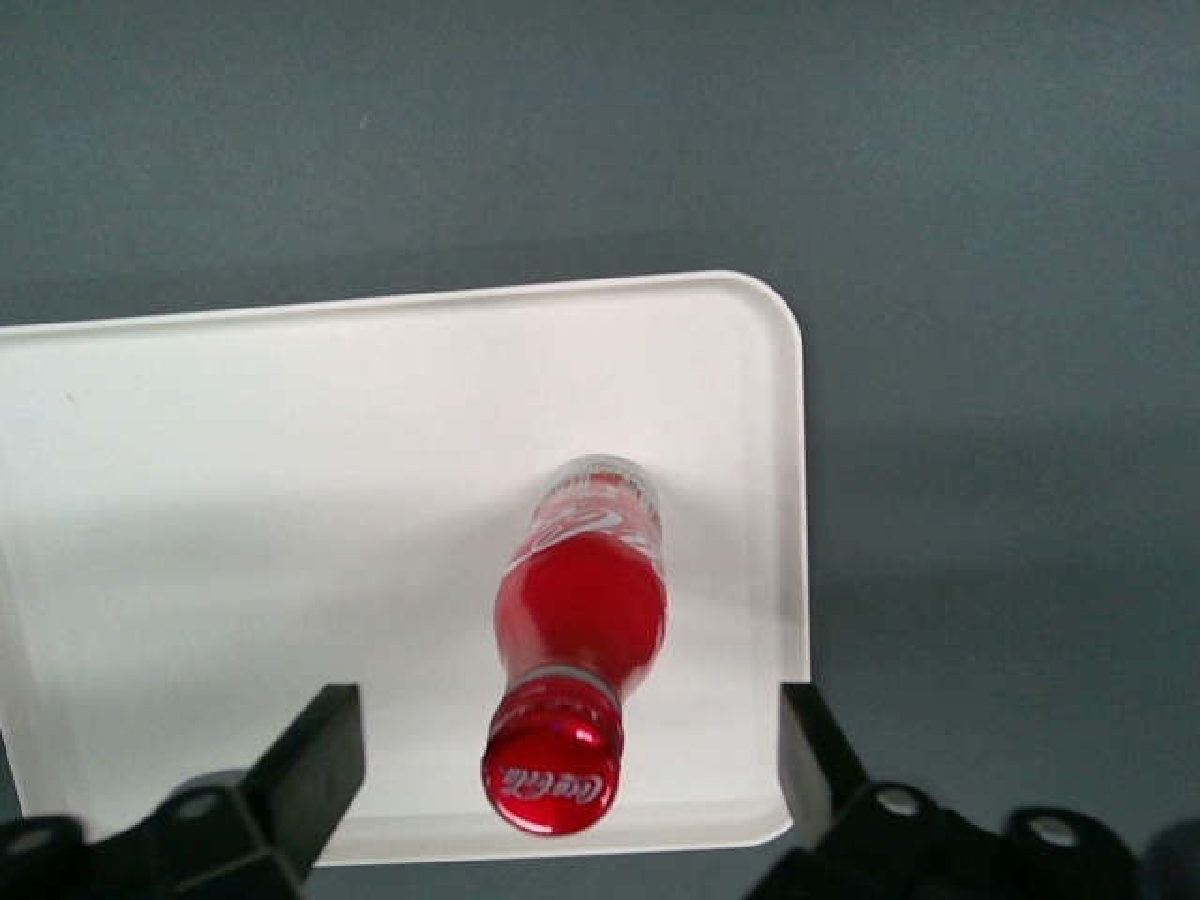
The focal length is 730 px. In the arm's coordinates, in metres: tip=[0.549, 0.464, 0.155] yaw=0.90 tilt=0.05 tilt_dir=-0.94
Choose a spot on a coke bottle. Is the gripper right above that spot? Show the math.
Coke bottle: pixel (576, 636)
Spot straight below the gripper: (563, 699)
Error right in the picture ≈ 0.001 m
Error up in the picture ≈ 0.003 m
Picture right, in the arm's axes = (cos(yaw), sin(yaw)) = (cos(0.90), sin(0.90)) = (0.622, 0.783)
Picture up, in the arm's axes = (-sin(yaw), cos(yaw)) = (-0.783, 0.622)
Move = error right · picture right + error up · picture up = 0.001 · (0.622, 0.783) + 0.003 · (-0.783, 0.622) = (-0.002, 0.003) m
Target = tip + move = (0.549, 0.464) + (-0.002, 0.003) = (0.547, 0.467) m
Distance to move = √((-0.002)² + 0.003²) = 0.004 m
Lined up (within 0.02 m)? 0.004 < 0.02, so yes
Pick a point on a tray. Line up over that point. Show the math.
Tray: pixel (225, 509)
Spot straight below the gripper: (563, 699)
Error right in the picture ≈ -0.165 m
Error up in the picture ≈ 0.002 m
Picture right, in the arm's axes = (cos(yaw), sin(yaw)) = (cos(0.90), sin(0.90)) = (0.622, 0.783)
Picture up, in the arm's axes = (-sin(yaw), cos(yaw)) = (-0.783, 0.622)
Move = error right · picture right + error up · picture up = -0.165 · (0.622, 0.783) + 0.002 · (-0.783, 0.622) = (-0.104, -0.128) m
Target = tip + move = (0.549, 0.464) + (-0.104, -0.128) = (0.445, 0.336) m
Distance to move = √((-0.104)² + (-0.128)²) = 0.165 m
Lined up before moving (within 0.02 m)? 0.165 ≥ 0.02, so no
